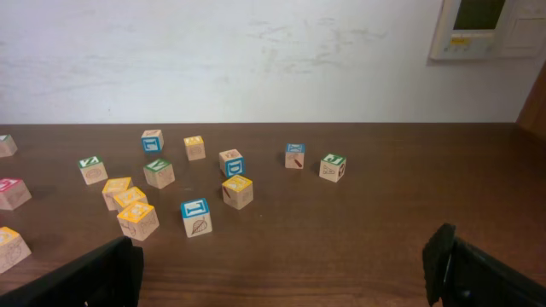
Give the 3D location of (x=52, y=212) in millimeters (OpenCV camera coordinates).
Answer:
(-291, 80, 365)

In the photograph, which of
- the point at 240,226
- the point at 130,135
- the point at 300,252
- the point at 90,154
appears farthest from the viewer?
the point at 130,135

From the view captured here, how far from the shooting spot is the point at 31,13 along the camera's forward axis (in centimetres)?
51.5

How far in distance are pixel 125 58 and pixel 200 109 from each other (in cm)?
17.8

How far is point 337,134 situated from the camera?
0.576 meters

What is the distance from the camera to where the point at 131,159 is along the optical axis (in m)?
0.488

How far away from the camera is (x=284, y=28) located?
20.90 inches

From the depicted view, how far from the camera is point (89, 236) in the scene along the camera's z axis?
1.079ft

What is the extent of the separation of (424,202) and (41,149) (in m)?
0.668

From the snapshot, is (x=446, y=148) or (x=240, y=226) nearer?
(x=240, y=226)

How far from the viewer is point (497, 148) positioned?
52.0cm

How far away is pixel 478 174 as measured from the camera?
44.4cm

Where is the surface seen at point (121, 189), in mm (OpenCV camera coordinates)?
(-195, 48, 360)

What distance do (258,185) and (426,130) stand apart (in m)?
0.408

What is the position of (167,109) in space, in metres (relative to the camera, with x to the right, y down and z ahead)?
(-0.229, -0.096, 0.614)

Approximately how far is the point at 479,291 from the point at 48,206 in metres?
0.472

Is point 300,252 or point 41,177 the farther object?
point 41,177

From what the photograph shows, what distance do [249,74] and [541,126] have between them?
0.623 meters

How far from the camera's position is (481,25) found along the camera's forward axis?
522mm

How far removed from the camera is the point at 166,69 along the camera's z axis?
569 millimetres

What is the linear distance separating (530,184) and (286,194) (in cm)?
37.6

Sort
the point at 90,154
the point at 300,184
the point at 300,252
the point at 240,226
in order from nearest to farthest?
the point at 300,252
the point at 240,226
the point at 300,184
the point at 90,154

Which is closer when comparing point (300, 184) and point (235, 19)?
point (300, 184)
